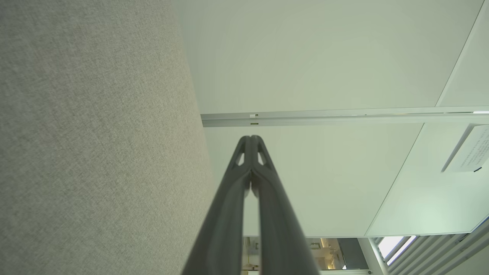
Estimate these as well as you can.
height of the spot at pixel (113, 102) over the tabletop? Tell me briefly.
It's 0.0 cm up.
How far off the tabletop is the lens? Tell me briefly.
The camera is at 15.1 cm.
